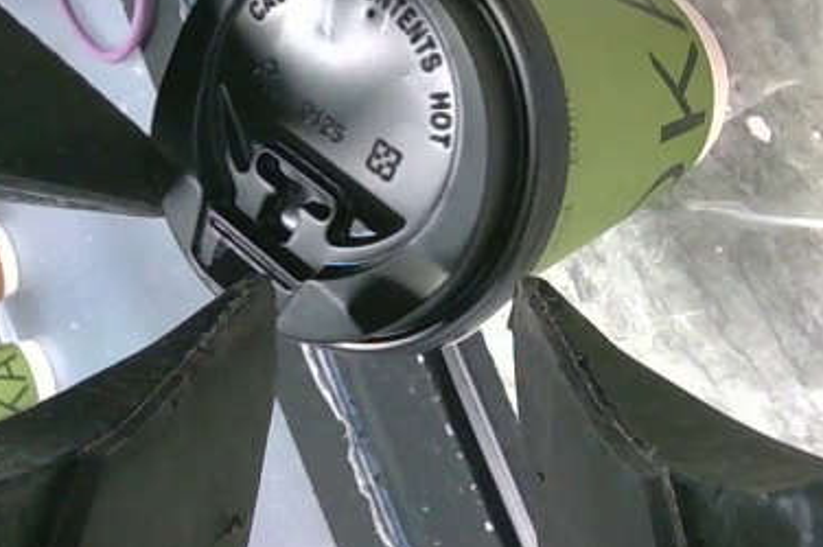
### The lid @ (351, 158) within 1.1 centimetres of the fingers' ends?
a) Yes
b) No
b) No

